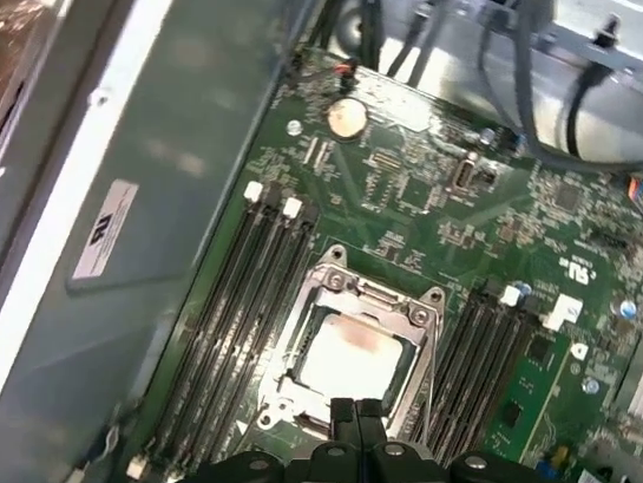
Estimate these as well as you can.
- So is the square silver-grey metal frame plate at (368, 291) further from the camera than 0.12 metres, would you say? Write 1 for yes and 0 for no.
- 1
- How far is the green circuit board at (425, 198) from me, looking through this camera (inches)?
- It's about 9.6 inches away.
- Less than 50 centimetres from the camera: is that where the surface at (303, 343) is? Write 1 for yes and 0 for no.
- 1
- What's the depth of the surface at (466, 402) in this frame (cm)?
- Around 23.9 centimetres.
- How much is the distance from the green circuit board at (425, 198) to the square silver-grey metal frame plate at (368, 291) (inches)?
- Best guess: 2.2 inches.
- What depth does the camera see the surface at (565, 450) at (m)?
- Close to 0.231 metres.
